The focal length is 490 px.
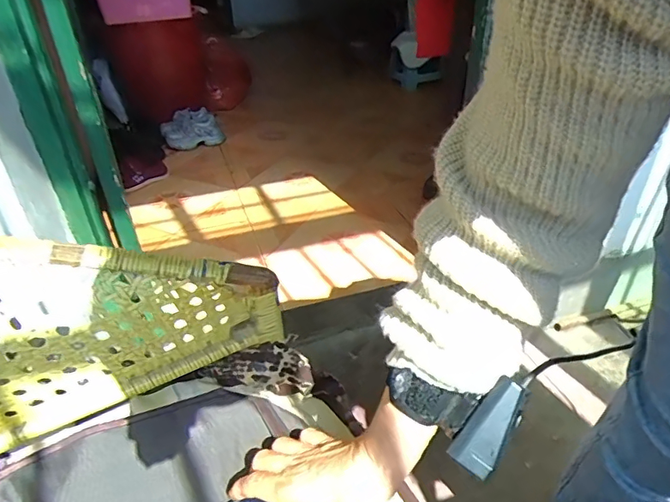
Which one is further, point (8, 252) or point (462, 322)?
point (8, 252)

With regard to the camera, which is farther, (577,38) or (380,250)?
(380,250)

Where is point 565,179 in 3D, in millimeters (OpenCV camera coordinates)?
(122, -38, 259)

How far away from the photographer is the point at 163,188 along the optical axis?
2.070 meters

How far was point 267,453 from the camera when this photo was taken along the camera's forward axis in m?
0.423

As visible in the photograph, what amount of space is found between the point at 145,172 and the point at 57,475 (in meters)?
1.863

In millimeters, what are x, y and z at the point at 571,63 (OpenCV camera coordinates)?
(98, -78, 204)

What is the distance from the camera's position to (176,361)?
503mm

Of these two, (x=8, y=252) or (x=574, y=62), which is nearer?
(x=574, y=62)

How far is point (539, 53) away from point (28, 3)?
0.522 metres

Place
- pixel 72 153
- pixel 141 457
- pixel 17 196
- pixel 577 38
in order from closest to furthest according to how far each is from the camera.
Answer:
pixel 577 38
pixel 141 457
pixel 17 196
pixel 72 153

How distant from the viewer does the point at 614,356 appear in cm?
113.9

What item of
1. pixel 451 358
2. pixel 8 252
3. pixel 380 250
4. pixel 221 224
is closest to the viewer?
pixel 451 358

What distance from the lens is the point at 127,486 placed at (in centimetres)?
45.6

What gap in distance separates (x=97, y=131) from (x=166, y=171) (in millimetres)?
1334

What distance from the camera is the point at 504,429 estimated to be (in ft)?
1.094

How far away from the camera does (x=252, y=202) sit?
6.173 ft

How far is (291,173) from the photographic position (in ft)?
6.893

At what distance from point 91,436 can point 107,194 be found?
59.4cm

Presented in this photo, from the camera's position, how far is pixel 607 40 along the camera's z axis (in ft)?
0.642

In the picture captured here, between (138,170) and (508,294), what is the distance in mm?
2065

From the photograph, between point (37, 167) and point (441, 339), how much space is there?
0.707 m

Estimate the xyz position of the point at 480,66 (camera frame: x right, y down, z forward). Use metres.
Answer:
(0.297, -0.377, 1.003)
